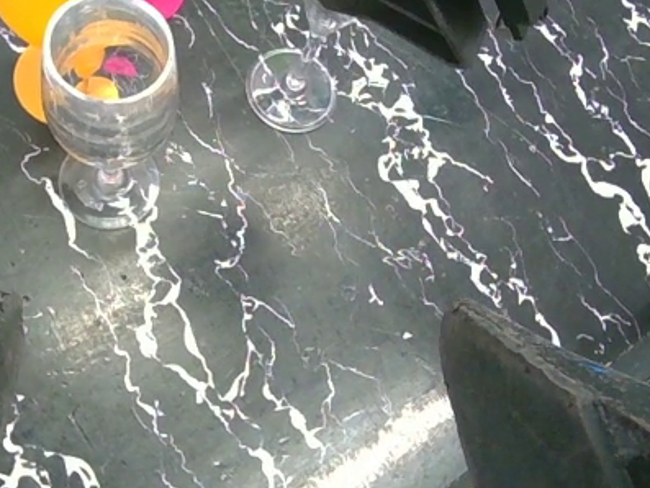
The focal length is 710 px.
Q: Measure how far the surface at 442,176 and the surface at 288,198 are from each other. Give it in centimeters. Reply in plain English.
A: The surface at 288,198 lies at a distance from the surface at 442,176 of about 12.2cm.
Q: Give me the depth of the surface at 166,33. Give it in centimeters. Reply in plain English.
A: The z-distance from the camera to the surface at 166,33 is 31.6cm.
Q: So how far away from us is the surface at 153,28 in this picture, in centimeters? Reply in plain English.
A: The surface at 153,28 appears at a camera distance of 32.2cm.
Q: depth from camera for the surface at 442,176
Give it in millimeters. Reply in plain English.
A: In camera coordinates, the surface at 442,176 has a depth of 547mm.
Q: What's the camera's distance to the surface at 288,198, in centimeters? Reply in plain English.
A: The surface at 288,198 lies at roughly 50.7cm from the camera.
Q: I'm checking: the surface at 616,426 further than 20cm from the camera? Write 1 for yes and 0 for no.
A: 0
